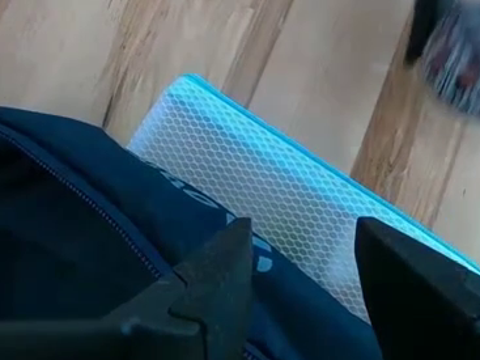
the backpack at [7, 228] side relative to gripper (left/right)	Left.
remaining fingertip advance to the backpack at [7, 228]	0.093 metres.
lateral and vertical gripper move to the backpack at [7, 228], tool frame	0.144 metres to the left, then 0.048 metres down.
